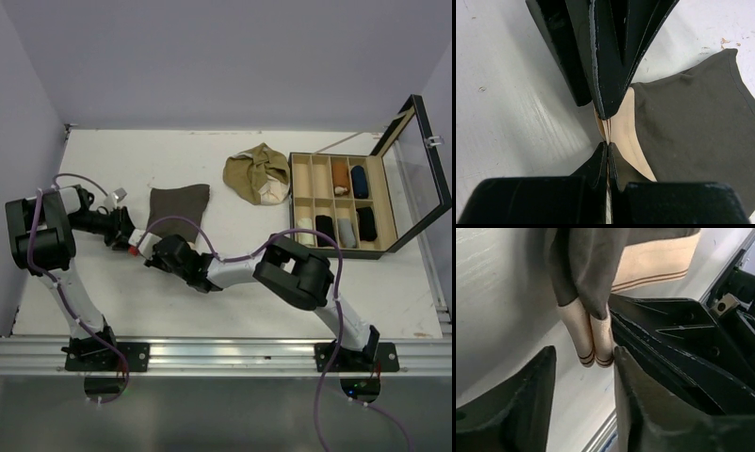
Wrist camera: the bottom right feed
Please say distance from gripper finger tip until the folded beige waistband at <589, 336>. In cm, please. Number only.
0.7
